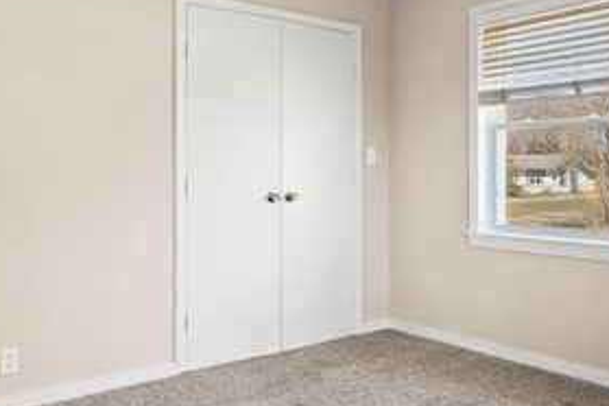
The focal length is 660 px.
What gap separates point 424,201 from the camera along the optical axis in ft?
14.5

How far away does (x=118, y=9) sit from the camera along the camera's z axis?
356 cm

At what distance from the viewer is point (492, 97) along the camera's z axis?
3928 millimetres

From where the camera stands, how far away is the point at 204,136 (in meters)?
3.87

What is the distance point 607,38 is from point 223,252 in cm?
247

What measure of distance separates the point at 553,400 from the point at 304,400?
1.22 m

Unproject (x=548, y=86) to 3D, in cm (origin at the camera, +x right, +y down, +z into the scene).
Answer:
(141, -67, 359)

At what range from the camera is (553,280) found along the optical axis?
3599 millimetres

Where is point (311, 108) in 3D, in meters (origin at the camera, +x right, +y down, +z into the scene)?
(0.06, -0.63, 4.29)

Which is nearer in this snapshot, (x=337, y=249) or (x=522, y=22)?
(x=522, y=22)

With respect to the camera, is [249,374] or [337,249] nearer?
[249,374]

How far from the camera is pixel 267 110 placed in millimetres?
4107

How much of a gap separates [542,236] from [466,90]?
104 centimetres

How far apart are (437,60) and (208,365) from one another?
237cm

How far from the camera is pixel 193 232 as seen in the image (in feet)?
12.7

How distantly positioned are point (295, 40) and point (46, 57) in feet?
4.86

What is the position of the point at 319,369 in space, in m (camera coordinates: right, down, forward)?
(0.11, 0.94, 3.82)

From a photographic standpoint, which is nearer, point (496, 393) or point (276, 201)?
point (496, 393)

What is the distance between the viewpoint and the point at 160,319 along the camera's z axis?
12.4 feet

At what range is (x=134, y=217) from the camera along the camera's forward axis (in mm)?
3664

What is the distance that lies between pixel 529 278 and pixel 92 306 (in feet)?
7.79
